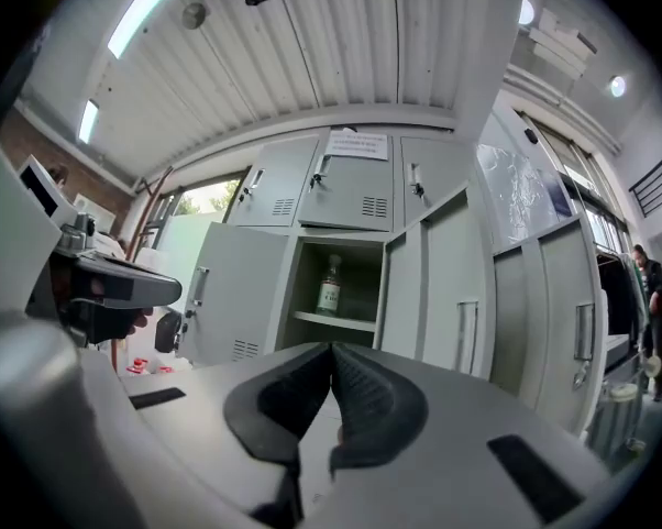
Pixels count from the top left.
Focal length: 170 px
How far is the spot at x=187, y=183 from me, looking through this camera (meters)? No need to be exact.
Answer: 2.22
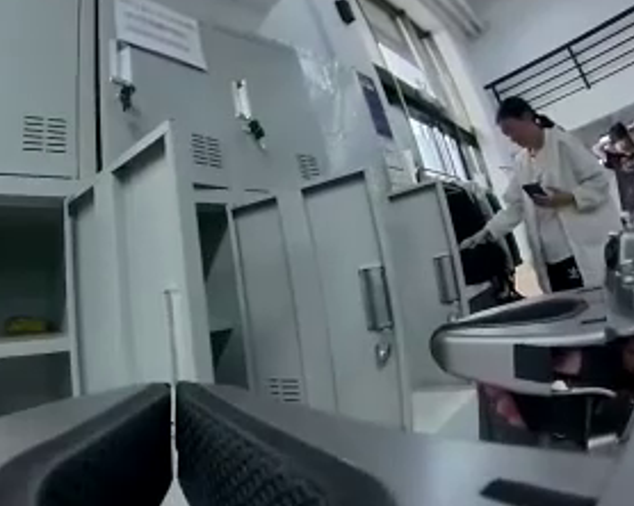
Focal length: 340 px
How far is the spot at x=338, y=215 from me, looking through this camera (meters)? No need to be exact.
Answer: 0.58
